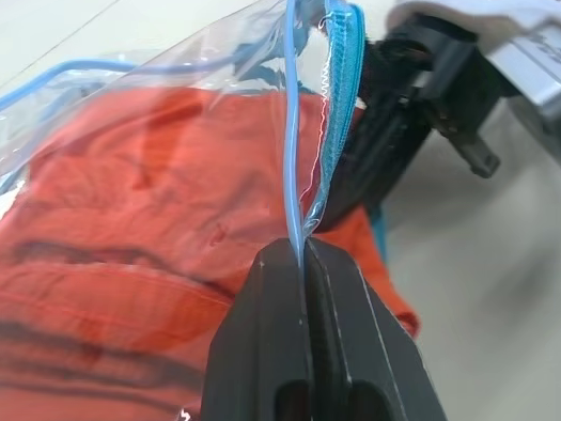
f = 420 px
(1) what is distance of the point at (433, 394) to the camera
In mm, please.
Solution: 58 mm.
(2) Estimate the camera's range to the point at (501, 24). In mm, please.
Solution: 155 mm.
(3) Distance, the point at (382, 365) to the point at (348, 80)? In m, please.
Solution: 0.104 m.
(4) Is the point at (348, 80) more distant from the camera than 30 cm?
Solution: No.
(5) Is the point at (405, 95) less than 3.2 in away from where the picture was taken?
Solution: No.
